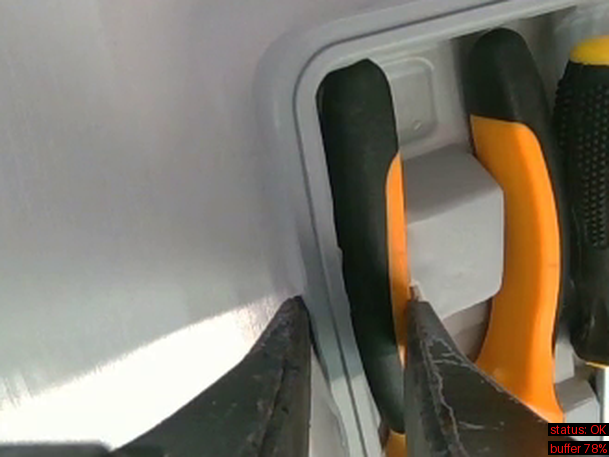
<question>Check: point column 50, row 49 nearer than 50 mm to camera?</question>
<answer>no</answer>
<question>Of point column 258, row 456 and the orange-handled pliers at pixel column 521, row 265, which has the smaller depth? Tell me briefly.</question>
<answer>That would be point column 258, row 456.</answer>
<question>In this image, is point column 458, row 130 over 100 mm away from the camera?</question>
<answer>yes</answer>
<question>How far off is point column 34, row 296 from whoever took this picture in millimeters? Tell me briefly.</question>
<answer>The camera is 138 mm from point column 34, row 296.</answer>
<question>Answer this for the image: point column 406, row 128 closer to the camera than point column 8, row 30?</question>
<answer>no</answer>
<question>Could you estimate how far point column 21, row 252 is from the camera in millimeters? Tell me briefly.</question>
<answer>135 mm.</answer>
